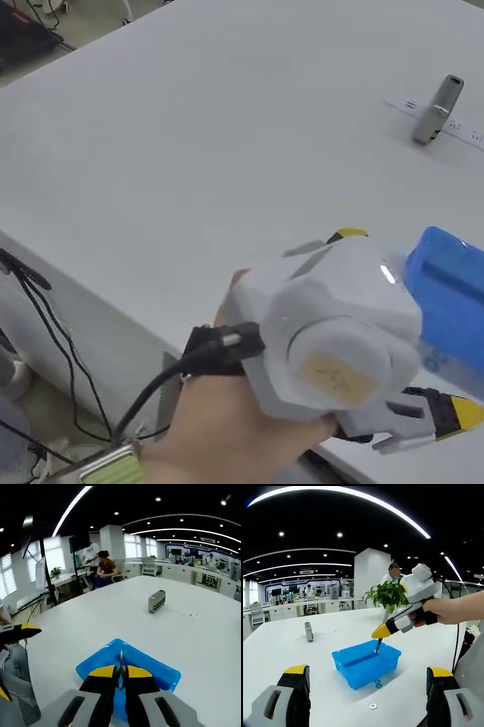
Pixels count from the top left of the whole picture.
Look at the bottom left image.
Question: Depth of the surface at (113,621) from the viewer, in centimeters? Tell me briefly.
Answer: The surface at (113,621) has a depth from the camera of 40.4 cm.

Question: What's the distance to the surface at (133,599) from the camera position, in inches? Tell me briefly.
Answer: The distance from the camera to the surface at (133,599) is 22.4 in.

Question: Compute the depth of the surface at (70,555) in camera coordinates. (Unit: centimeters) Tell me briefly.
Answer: The z-distance from the camera to the surface at (70,555) is 360.6 cm.

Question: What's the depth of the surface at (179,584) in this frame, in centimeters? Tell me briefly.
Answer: The camera is separated from the surface at (179,584) by 79.0 cm.

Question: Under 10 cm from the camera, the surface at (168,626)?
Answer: no

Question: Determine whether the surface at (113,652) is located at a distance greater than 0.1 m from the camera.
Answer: yes

